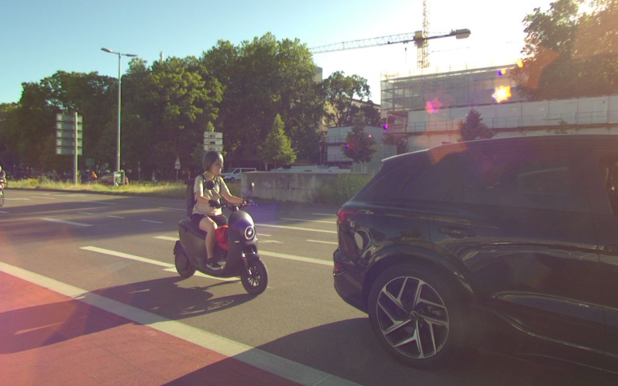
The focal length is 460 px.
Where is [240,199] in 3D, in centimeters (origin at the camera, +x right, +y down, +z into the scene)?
(-88, 7, 589)

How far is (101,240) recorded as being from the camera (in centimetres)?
968

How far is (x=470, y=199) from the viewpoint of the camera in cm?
322

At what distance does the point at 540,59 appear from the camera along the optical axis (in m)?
52.6

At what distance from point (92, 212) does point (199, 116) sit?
47981mm

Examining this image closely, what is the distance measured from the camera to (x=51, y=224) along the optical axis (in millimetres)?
12615

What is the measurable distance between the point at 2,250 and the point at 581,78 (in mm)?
57587

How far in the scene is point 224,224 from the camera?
5.88m

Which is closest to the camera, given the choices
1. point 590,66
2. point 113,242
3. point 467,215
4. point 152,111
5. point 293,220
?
point 467,215

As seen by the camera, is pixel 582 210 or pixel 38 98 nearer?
pixel 582 210

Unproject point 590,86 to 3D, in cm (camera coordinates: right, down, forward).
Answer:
(2953, -1096, 4868)

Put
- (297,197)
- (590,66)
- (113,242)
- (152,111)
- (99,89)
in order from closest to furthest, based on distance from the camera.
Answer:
(113,242) → (297,197) → (590,66) → (152,111) → (99,89)

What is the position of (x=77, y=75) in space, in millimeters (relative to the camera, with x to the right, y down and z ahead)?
(-38116, -18857, 73637)

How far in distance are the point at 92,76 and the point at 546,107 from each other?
67.5 meters

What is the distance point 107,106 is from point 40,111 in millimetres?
13507

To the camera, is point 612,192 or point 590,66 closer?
point 612,192

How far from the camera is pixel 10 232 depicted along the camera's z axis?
431 inches

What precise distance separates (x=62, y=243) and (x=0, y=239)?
1.67 m

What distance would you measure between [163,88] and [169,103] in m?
2.09

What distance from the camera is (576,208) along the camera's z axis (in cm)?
287

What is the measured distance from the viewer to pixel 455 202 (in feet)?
11.5

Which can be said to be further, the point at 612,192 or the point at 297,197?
the point at 297,197

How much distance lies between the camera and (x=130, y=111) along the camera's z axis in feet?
204
